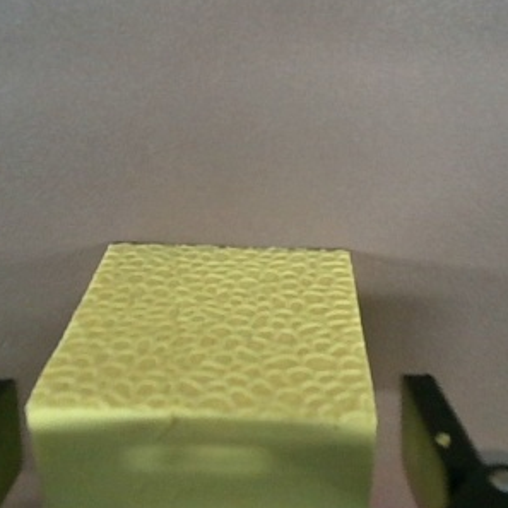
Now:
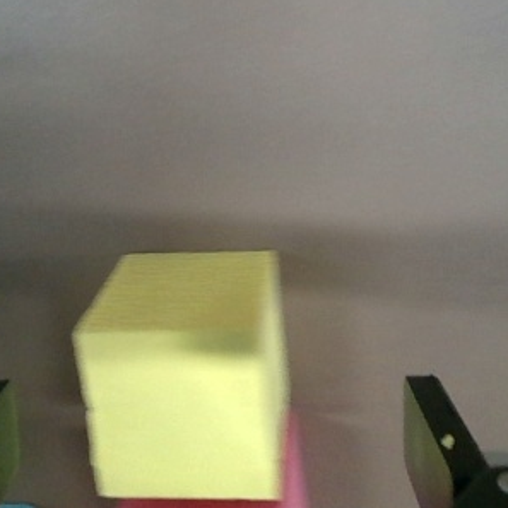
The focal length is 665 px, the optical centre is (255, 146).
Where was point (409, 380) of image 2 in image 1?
on the gripper
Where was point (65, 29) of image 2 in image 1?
out of view
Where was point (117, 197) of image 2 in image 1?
[79, 156]
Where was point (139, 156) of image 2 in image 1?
[113, 85]
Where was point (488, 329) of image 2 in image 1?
out of view
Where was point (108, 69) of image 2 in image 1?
out of view
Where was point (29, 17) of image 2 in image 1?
out of view
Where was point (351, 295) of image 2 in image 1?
[463, 295]
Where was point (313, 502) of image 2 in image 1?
out of view
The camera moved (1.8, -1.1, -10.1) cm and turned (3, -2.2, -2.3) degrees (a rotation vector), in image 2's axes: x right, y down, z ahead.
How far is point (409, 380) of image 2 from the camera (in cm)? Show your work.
Match in image 1: it moves with the camera, so can't triangulate
Depth ≈ 14.5 cm
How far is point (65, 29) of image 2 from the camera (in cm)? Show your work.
Match in image 1: out of view, so can't triangulate
Depth ≈ 24.2 cm
